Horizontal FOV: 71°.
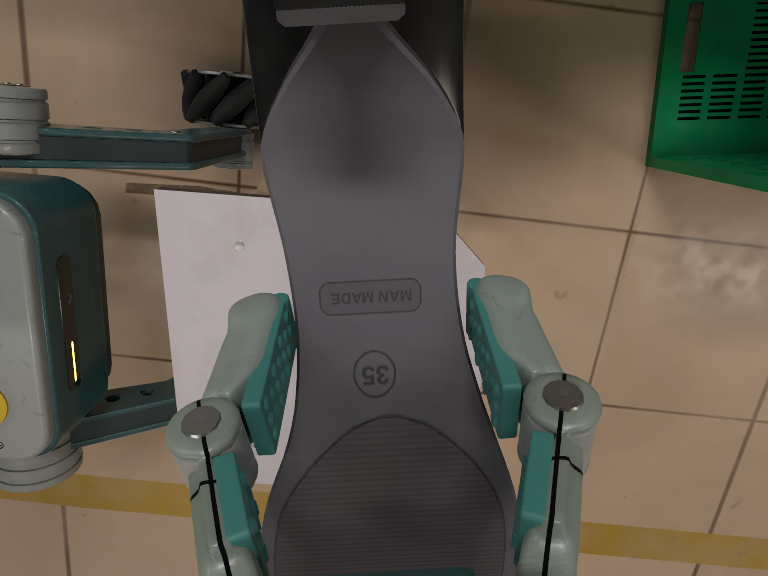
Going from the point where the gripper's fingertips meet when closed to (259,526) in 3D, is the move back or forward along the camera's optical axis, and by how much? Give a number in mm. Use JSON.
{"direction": "back", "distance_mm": 33}

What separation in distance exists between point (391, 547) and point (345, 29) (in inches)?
4.31

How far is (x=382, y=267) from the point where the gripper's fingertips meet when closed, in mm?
15

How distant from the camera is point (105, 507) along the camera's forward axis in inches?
42.67

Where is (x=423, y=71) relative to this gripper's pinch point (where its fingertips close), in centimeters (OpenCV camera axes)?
(0.8, -5.3, -1.4)

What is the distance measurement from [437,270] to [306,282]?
0.097ft

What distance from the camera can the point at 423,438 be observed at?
11.8cm

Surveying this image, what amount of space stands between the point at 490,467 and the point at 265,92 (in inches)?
3.72

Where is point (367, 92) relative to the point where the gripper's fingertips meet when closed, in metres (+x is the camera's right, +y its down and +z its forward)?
(-0.003, -0.050, -0.011)

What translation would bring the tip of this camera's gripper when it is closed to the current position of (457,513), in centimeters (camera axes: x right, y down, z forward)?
(1.7, 4.0, 0.1)

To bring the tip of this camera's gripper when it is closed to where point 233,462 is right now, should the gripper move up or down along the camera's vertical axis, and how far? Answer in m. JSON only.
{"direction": "down", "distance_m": 0.017}

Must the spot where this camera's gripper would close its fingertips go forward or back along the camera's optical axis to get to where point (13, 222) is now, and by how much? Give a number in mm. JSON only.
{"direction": "forward", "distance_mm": 319}

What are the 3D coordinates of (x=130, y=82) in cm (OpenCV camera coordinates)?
(-39.2, -31.8, 83.2)

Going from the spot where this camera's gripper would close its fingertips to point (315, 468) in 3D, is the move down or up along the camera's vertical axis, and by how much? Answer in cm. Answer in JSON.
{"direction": "down", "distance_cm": 2.9}

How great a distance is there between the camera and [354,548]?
12.4 cm

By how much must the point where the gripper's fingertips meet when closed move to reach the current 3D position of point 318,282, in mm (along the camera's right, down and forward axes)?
(-14, -12, 1)

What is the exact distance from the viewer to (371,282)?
0.394 feet

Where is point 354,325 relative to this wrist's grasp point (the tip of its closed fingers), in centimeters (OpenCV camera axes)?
(-0.6, -0.2, 0.0)

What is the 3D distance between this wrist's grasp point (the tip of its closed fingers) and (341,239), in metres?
0.023

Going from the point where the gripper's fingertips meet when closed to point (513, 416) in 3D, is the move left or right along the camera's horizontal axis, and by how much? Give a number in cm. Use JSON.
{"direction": "right", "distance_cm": 2.5}
